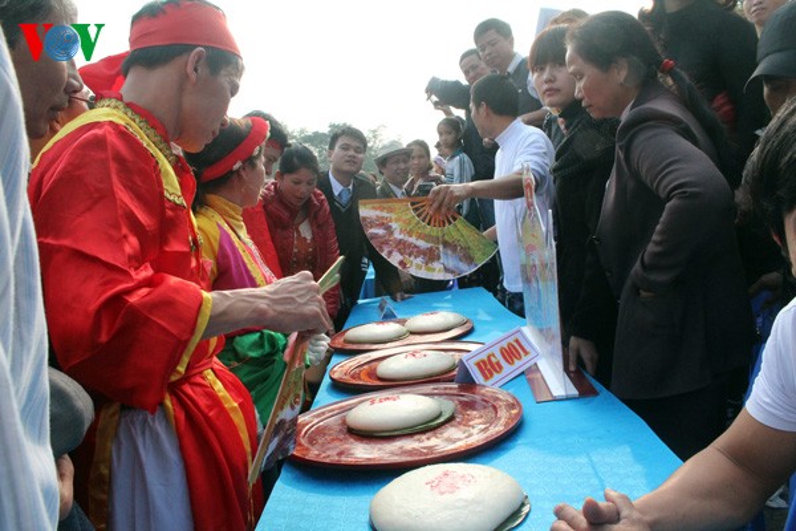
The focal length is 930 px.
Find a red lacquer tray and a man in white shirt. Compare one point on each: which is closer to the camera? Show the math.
Red lacquer tray: at (414, 448), depth: about 186.8 cm
Man in white shirt: at (507, 173), depth: about 346.8 cm
Comparison: 186.8 < 346.8
Closer: red lacquer tray
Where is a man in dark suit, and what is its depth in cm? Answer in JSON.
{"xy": [350, 223], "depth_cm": 443.7}
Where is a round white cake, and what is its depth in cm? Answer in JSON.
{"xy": [393, 413], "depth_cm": 196.0}
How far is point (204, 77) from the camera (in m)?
2.02
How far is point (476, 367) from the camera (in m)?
2.21
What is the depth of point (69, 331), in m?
1.69
